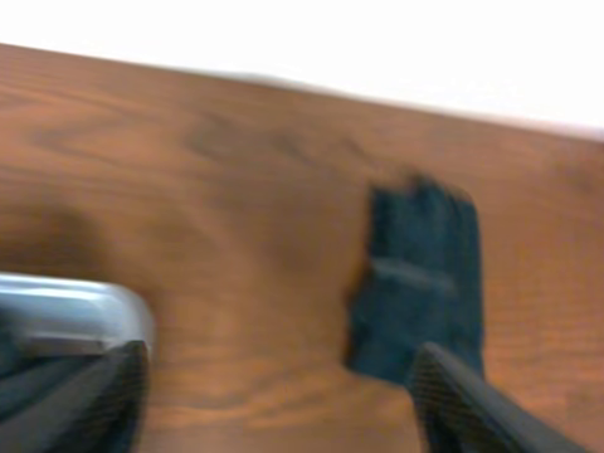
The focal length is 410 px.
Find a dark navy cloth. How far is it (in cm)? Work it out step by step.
Location: (419, 283)
Edges: (413, 180), (413, 360)
Apparent size = 360 - 180 = 180 px
True size ~ 19.3 cm
Depth = focal length * true size / apparent size = 410 * 19.3 / 180 = 44.0 cm
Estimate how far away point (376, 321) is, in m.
0.39
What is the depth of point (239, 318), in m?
0.36
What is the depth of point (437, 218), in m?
0.44
